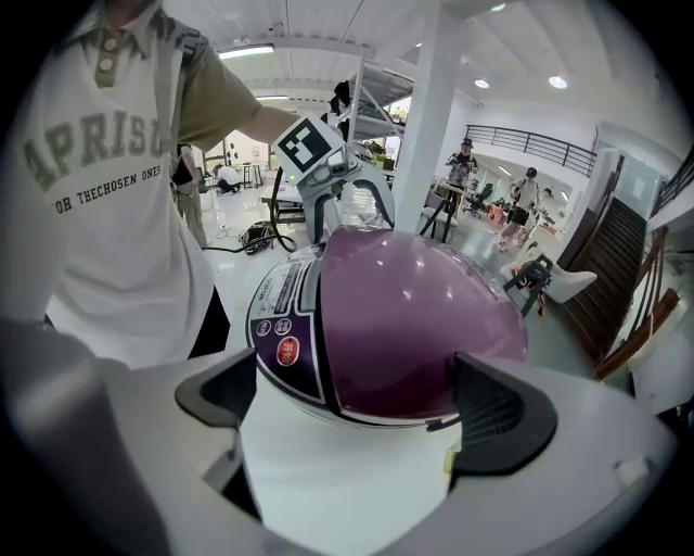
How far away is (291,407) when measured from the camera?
22.9 centimetres

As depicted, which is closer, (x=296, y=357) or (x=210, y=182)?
(x=296, y=357)

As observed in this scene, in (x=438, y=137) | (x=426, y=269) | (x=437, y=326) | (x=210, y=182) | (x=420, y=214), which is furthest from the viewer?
(x=210, y=182)

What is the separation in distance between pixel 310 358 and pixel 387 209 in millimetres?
225

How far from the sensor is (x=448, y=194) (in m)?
1.977

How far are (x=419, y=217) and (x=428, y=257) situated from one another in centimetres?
148.8

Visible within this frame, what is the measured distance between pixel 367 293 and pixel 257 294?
0.136 meters

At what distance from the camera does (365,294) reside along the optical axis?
0.347 ft

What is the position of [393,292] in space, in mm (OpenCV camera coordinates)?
(27, 13, 105)

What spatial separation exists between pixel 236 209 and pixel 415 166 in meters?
3.571

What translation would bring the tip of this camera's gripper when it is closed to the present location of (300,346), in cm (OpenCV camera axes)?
(-3.3, 0.4, 1.1)

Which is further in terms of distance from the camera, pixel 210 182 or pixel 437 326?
pixel 210 182

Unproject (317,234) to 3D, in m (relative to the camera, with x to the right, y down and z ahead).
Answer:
(-0.056, -0.064, 0.256)

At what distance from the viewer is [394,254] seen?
12.6 cm

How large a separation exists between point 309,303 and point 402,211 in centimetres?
139.3

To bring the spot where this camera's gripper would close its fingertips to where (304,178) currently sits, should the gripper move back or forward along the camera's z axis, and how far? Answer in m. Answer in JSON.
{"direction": "forward", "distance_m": 0.109}

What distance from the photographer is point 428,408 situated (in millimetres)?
74

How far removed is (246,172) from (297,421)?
20.498 feet

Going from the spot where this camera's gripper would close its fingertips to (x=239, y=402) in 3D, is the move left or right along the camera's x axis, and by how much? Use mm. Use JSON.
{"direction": "left", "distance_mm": 44}

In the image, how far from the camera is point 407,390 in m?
0.078

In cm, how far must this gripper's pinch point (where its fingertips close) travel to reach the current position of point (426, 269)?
8.5

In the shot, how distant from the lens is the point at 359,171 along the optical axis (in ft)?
0.706

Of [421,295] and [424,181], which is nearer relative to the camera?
[421,295]

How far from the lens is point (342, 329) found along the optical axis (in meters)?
0.095

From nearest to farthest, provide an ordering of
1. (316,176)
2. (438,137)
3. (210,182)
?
(316,176), (438,137), (210,182)

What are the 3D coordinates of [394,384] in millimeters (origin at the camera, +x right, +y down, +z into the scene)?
(26, 68, 87)

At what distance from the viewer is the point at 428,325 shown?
3.67 inches
